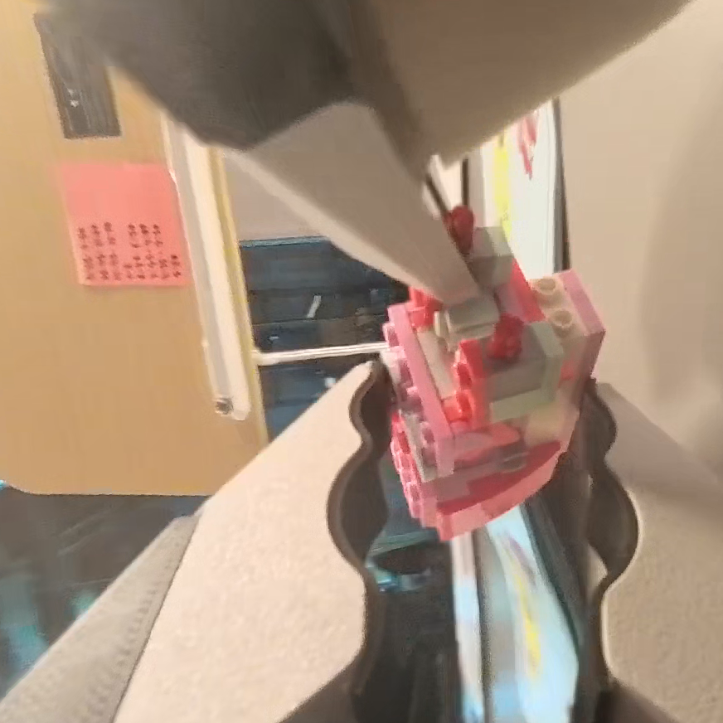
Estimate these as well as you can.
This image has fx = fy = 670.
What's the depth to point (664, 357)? The estimated depth of point (664, 357) from the camera is 5.8 inches.
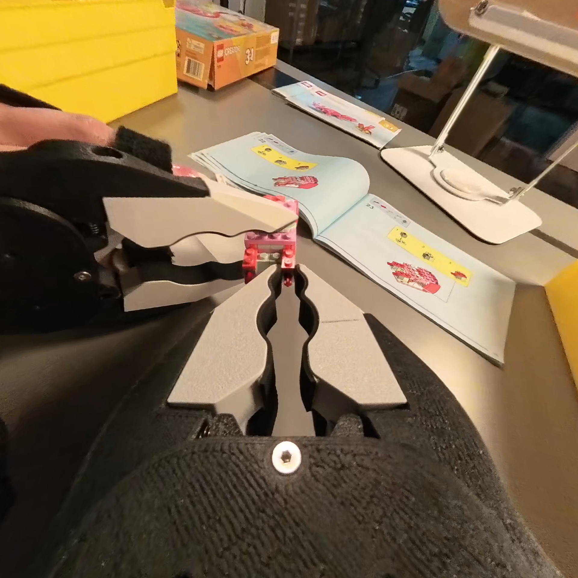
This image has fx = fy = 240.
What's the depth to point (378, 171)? The estimated depth of point (378, 171) from the camera is 14.1 inches.
